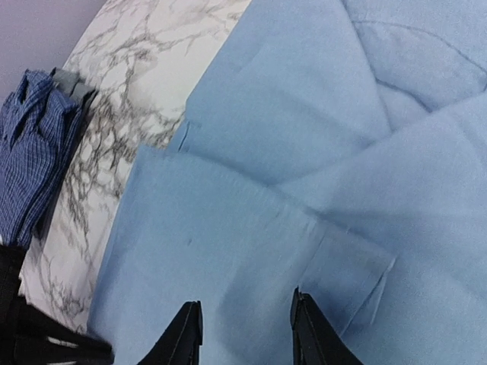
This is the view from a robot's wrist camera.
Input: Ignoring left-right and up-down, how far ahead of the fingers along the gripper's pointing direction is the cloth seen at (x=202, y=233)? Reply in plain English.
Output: Depth-wise, along the approach, the cloth seen at (x=202, y=233) lies in front of the fingers by 5.8 cm.
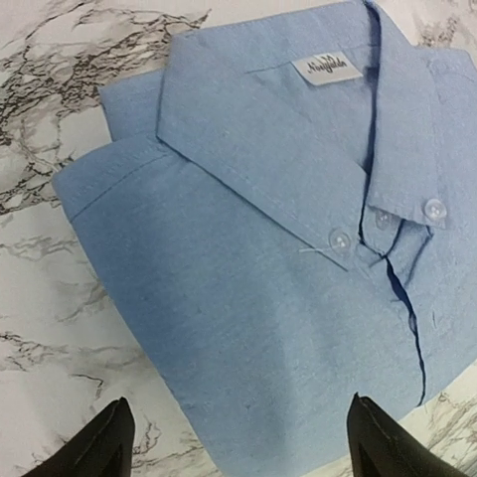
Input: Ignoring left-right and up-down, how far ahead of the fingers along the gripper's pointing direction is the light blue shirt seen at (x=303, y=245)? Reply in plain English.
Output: Depth-wise, along the approach, the light blue shirt seen at (x=303, y=245) lies in front of the fingers by 6.4 cm.
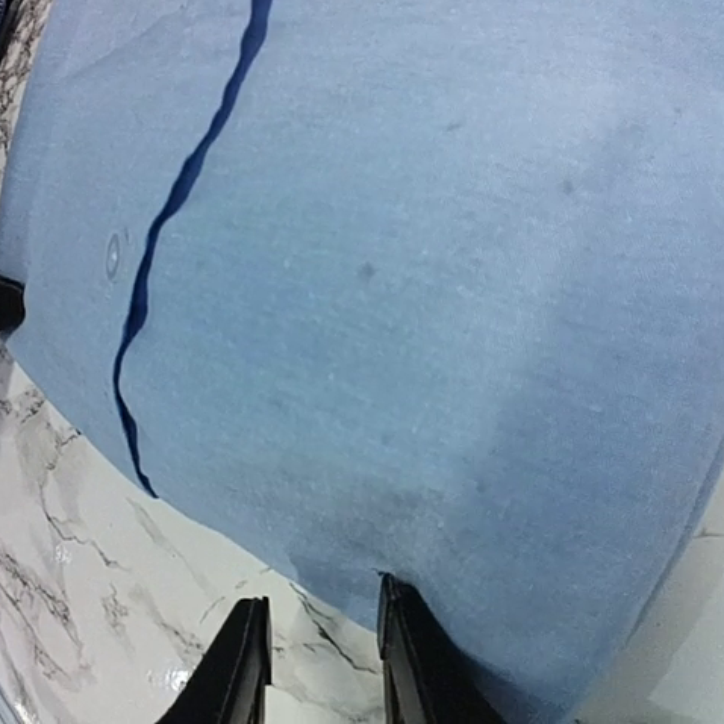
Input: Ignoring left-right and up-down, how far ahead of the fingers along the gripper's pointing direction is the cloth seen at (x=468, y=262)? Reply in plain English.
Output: Depth-wise, along the approach, the cloth seen at (x=468, y=262) lies in front of the fingers by 2.3 cm.
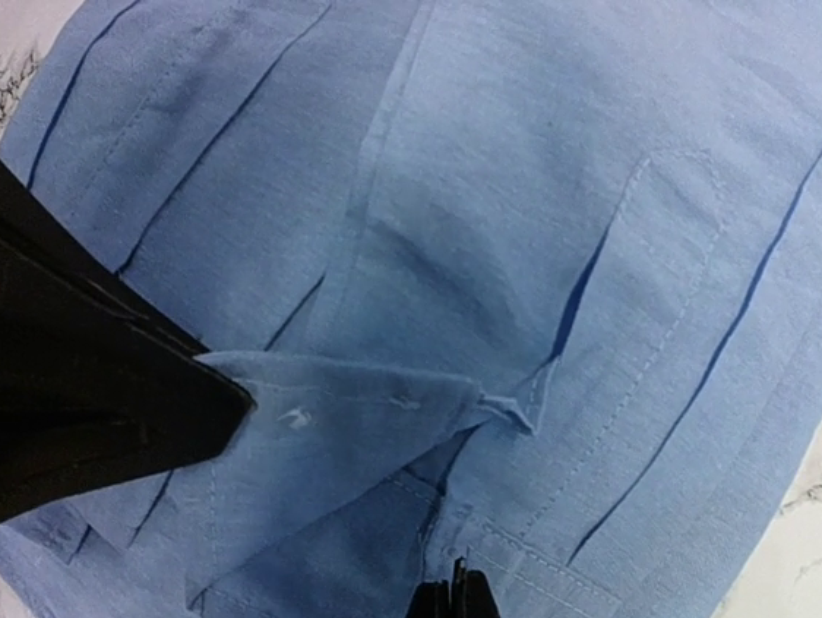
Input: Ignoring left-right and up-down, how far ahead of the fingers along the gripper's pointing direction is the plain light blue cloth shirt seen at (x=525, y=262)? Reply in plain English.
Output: Depth-wise, along the approach, the plain light blue cloth shirt seen at (x=525, y=262) lies in front of the fingers by 4.6 cm.
